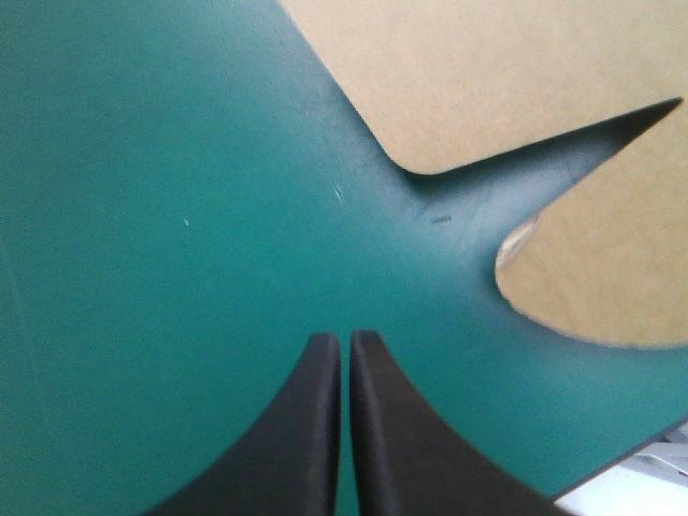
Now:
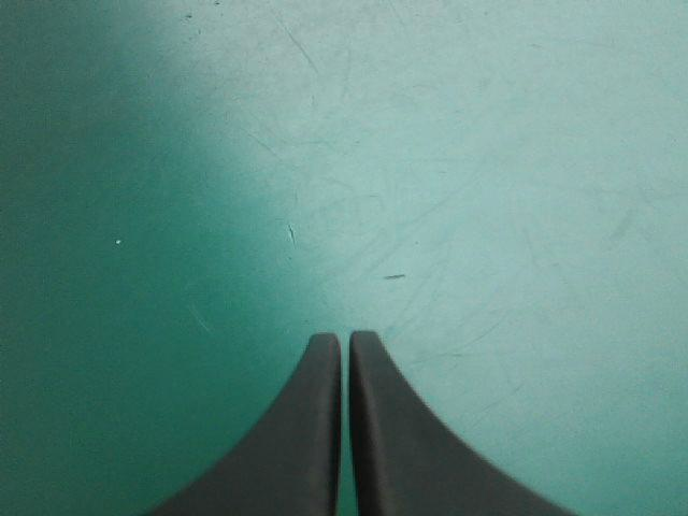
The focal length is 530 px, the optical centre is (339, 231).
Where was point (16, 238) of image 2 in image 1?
[100, 231]
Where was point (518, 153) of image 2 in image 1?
[550, 74]
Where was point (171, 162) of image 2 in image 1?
[216, 140]
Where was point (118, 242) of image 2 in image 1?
[187, 223]
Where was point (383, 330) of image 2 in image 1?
[436, 270]
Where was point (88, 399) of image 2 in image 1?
[196, 360]
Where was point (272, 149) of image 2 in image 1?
[306, 112]
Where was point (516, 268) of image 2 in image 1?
[556, 194]
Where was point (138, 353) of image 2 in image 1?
[227, 317]
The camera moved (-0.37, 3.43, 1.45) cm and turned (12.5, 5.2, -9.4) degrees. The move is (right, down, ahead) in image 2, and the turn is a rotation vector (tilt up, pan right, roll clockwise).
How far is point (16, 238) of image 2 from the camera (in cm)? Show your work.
Match in image 1: (100, 231)
Lens distortion: small
With the camera's turn undone = (100, 231) rotated by (-12.5, -5.2, 9.4) degrees = (29, 305)
Parallax in y = 305 - 238 = 67 px
Pixels from centre = 305 - 231 = 74 px
Depth = (focal length · move down - pixels from centre · move ahead) / parallax = (530 · 3.43 - 74 · 1.45) / 67 = (1817.9 - 107.3) / 67 = 1710.6 / 67 = 25.5 cm
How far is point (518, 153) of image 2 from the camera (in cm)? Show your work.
Match in image 1: (550, 74)
Lens distortion: small
With the camera's turn undone = (550, 74) rotated by (-12.5, -5.2, 9.4) degrees = (502, 226)
Parallax in y = 226 - 153 = 73 px
Pixels from centre = 226 - 231 = -5 px
Depth = (focal length · move down - pixels from centre · move ahead) / parallax = (530 · 3.43 - (-5) · 1.45) / 73 = (1817.9 - (-7.25)) / 73 = 1825.15 / 73 = 25.0 cm
